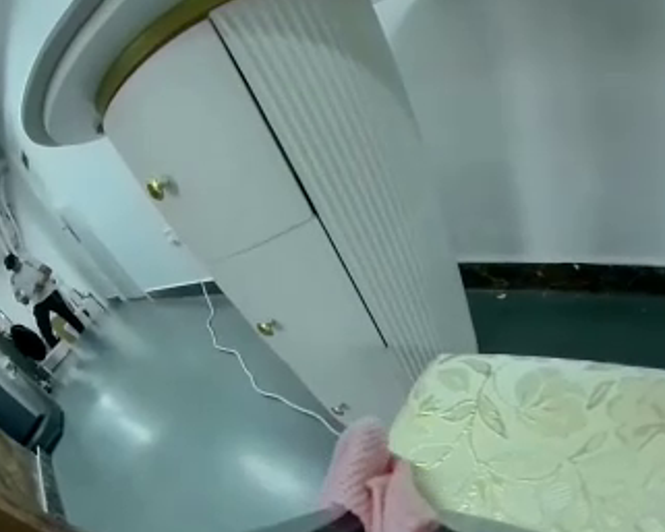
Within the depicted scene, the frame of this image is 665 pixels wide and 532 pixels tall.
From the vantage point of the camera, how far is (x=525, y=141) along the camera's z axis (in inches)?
23.32

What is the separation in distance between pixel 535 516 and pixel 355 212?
33.6cm

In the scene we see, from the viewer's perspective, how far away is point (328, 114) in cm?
32.9

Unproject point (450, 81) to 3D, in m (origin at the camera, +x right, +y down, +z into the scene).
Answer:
(0.231, -0.400, 0.616)

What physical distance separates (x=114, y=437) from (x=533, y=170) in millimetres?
1871

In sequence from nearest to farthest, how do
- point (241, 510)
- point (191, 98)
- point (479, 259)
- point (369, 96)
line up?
1. point (191, 98)
2. point (369, 96)
3. point (241, 510)
4. point (479, 259)

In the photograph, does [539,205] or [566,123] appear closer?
[566,123]

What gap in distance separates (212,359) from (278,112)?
3.929 ft

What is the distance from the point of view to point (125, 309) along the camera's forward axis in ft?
10.365

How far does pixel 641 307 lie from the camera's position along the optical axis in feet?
1.749

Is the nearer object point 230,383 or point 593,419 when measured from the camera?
point 593,419

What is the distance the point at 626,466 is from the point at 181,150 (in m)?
0.427

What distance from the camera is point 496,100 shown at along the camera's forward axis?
58.3 centimetres

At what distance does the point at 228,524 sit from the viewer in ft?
1.925

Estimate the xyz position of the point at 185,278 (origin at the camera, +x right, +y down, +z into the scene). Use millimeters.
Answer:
(-999, 54, 2094)

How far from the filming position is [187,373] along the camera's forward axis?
1.300m

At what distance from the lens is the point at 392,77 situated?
38.6 centimetres

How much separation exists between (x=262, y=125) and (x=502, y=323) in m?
0.705

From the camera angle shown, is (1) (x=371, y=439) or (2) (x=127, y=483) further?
(2) (x=127, y=483)

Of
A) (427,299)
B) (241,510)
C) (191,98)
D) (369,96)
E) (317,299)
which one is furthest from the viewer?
(241,510)

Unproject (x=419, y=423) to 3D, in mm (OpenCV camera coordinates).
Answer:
(46, 83, 146)

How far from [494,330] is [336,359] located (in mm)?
481

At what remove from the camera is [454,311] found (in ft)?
1.726
